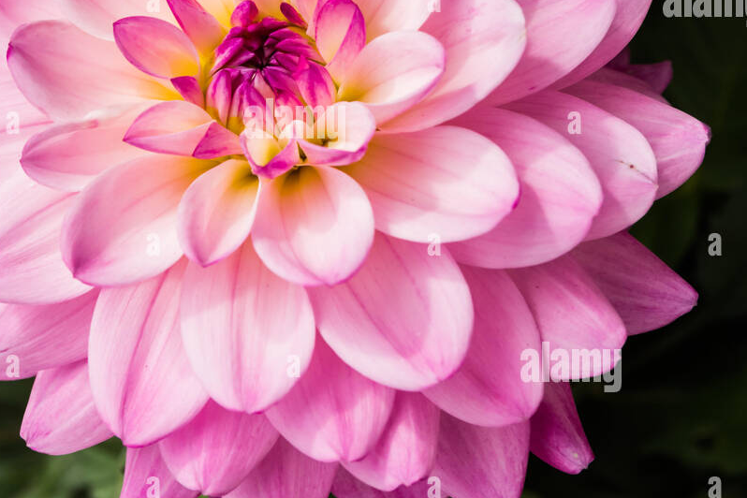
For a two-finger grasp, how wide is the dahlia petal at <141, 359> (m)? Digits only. 0.014
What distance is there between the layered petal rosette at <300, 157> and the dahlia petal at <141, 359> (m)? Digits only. 0.037
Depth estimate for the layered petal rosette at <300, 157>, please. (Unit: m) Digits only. 0.231
